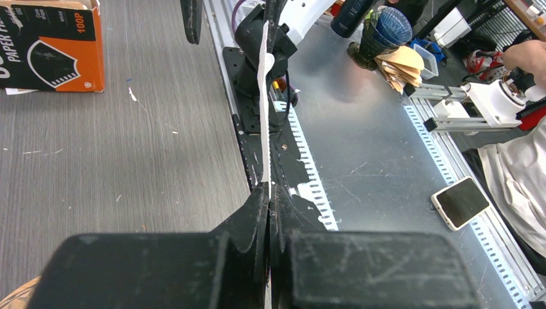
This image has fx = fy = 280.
When the point at (221,252) and the point at (357,212) are compared by distance to the camera, the closer is the point at (221,252).
The camera is separated from the point at (76,44) by 13.0 inches.
Comparing the point at (417,114) and the point at (270,118), the smaller distance from the camera belongs to the point at (270,118).
The camera sees the point at (347,71) at a depth of 27.1 inches.
The point at (178,214) has a depth from the camera of 14.4 inches.
The distance separating the point at (76,44) and the point at (221,252) is roughly 15.8 inches.
